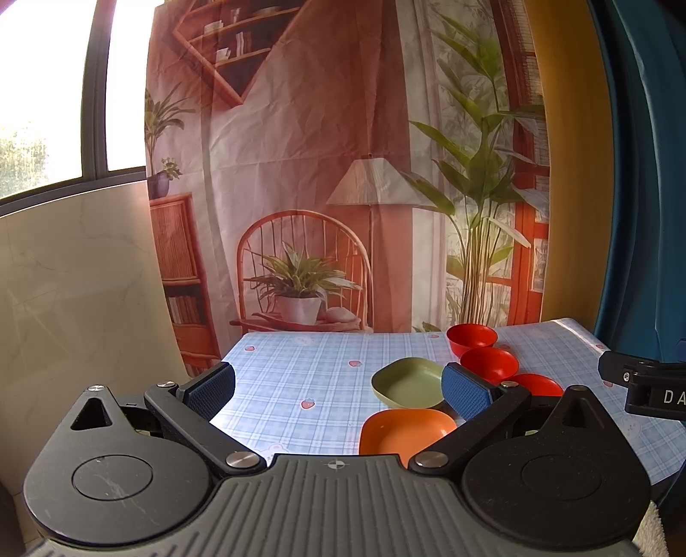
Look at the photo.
If I drew a straight line from the point at (x=525, y=292) to the green plate at (x=407, y=383), how long would it be?
1) 0.48 metres
2) 0.94 metres
Answer: 1) 0.48 metres
Which is closer to the camera if you compare the table at (x=291, y=368) and the pale marble panel at (x=77, y=278)?
1) the pale marble panel
2) the table
Answer: 2) the table
Is it the green plate at (x=407, y=383) or the point at (x=464, y=385) that's closer to the camera?
1) the point at (x=464, y=385)
2) the green plate at (x=407, y=383)
Answer: 1) the point at (x=464, y=385)
Camera-to-point at (x=496, y=163) range?
1) 0.35 metres
2) 0.72 metres
3) 0.17 metres
Answer: 2) 0.72 metres
Say the depth of the point at (x=173, y=237).
1) 0.37 metres
2) 0.60 metres
3) 0.22 metres
4) 0.99 metres
Answer: 4) 0.99 metres
Estimate the true distance between the pale marble panel at (x=77, y=278) and the table at (x=291, y=368).
1) 0.61 metres
2) 0.89 metres
3) 0.41 metres
Answer: 2) 0.89 metres
Give me the depth of the point at (x=97, y=280).
1) 0.96 metres
2) 2.09 metres
3) 0.44 metres
4) 0.20 metres
Answer: 1) 0.96 metres
How far from the camera would you say the point at (x=525, y=292) is?
1) 0.53 metres
2) 0.81 metres
Answer: 2) 0.81 metres
